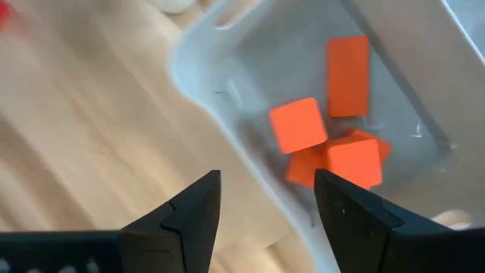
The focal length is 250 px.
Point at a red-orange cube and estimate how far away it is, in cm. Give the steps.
Pixel: (295, 117)
Edges: (274, 133), (321, 118)
Size in pixels = sqrt((321 - 274)**2 + (133 - 118)**2) = 49 px
True size ~ 3.1 cm
Distance = focal length * true size / size in pixels = 250 * 3.1 / 49 = 15.8 cm
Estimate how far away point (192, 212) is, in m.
0.068
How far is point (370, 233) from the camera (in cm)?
6.5
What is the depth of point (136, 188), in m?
0.245
